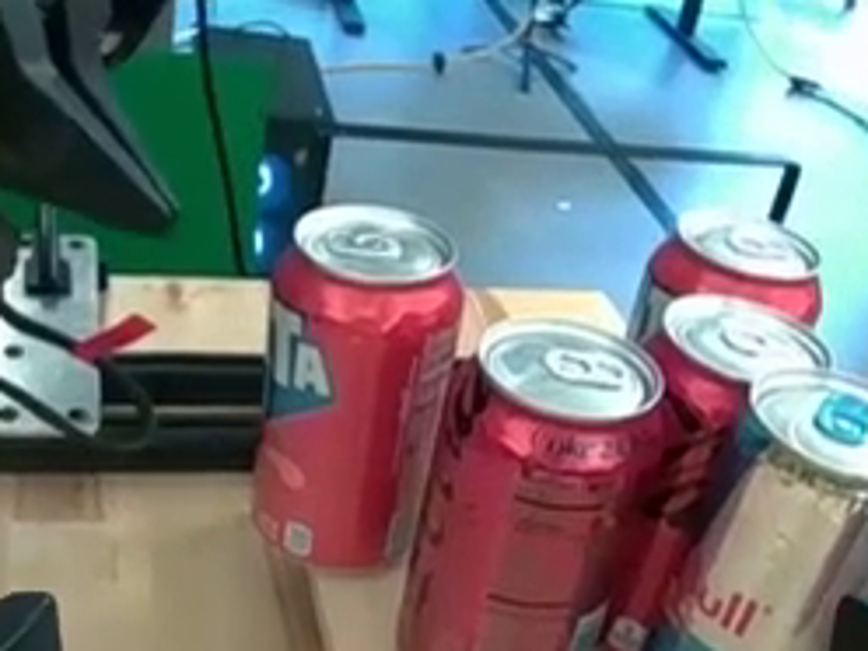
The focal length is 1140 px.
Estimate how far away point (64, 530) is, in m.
0.491
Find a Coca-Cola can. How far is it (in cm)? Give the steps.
Position in the image: (558, 386)
Edge pixels: (428, 493), (611, 541)
Apparent span = √((611 − 428)² + (541 − 493)²) = 189 px
Real span ≈ 5.6 cm
Distance = focal length × real span / apparent span = 1140 × 5.6 / 189 = 33.8 cm
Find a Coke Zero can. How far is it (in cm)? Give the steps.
Position in the image: (736, 257)
Edge pixels: (644, 275), (818, 260)
Apparent span = √((818 − 644)² + (275 − 260)²) = 175 px
Real span ≈ 6.2 cm
Distance = focal length × real span / apparent span = 1140 × 6.2 / 175 = 40.4 cm
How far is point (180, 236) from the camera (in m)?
1.490
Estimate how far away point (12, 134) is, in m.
0.328
